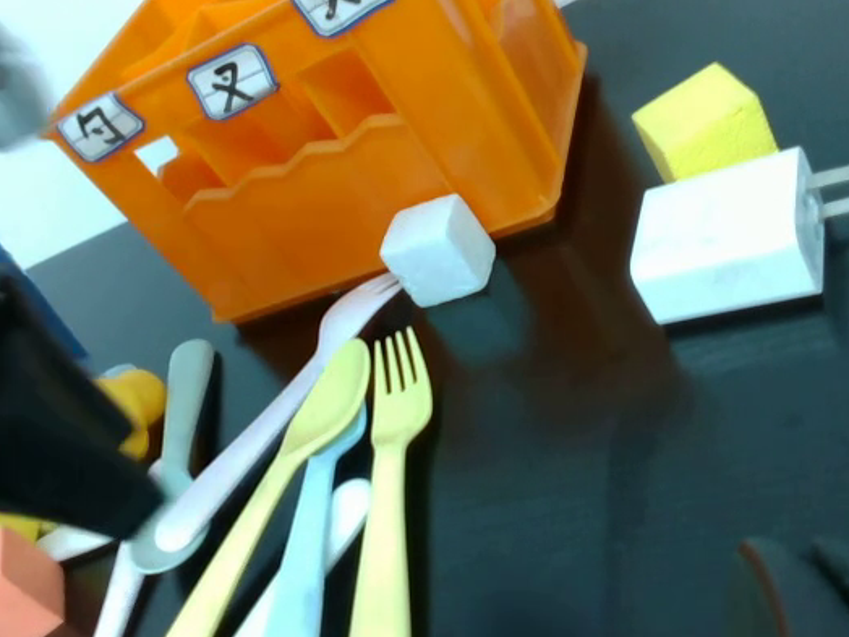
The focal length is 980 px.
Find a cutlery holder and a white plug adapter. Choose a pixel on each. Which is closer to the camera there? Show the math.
Cutlery holder: at (379, 115), depth ≈ 40.5 cm
White plug adapter: at (726, 240), depth ≈ 31.8 cm
Compare the depths: 31.8 < 40.5
Answer: white plug adapter
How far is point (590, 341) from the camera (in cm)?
36.1
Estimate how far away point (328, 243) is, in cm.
46.1
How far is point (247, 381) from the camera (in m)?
0.47
